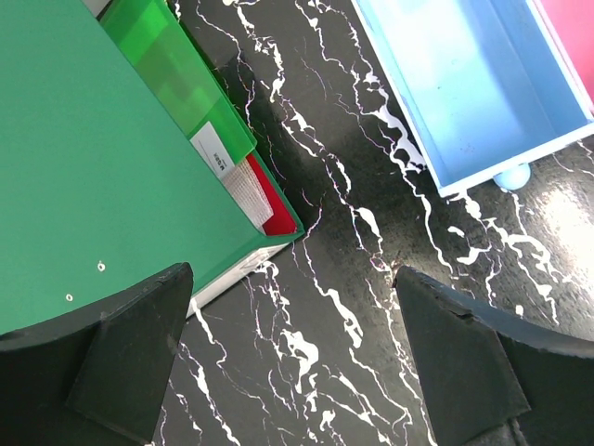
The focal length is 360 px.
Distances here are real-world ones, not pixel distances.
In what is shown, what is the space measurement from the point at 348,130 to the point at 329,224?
0.253 ft

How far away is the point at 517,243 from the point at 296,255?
16.8 cm

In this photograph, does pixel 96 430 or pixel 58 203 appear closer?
pixel 96 430

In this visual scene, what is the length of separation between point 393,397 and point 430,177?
0.176m

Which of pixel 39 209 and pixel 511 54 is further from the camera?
pixel 39 209

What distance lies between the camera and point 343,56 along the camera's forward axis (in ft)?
0.937

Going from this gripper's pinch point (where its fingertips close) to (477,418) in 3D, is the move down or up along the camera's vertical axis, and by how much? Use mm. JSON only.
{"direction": "down", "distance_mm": 27}

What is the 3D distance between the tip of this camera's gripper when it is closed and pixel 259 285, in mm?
192

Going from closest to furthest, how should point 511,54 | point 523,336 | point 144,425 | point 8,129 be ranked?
point 523,336 → point 144,425 → point 511,54 → point 8,129

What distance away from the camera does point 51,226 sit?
0.291 m

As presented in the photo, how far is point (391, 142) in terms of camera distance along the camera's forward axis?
0.276m

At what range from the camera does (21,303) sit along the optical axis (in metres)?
0.328

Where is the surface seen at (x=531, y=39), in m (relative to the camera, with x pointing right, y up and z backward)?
(0.126, 0.101, -0.193)

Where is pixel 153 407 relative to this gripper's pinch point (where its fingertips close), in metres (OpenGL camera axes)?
(-0.044, -0.038, 0.036)

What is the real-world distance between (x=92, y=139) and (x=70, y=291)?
135 millimetres

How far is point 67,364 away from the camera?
0.228ft

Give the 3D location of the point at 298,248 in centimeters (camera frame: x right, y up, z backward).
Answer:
(0.0, -1.9, -31.5)

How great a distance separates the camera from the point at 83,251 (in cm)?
28.8

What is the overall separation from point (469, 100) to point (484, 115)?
0.015m

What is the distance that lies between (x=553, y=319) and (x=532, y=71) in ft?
0.530

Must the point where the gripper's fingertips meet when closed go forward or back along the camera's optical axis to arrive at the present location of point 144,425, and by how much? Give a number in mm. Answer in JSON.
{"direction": "back", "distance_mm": 43}

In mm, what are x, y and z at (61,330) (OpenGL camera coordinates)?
(-51, -23, -78)

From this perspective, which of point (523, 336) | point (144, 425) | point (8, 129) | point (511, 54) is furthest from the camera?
point (8, 129)

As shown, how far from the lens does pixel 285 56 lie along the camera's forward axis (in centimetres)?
30.6

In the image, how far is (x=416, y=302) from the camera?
0.426 ft

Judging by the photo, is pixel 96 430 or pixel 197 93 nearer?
pixel 96 430

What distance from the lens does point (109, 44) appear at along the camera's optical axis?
23.4cm
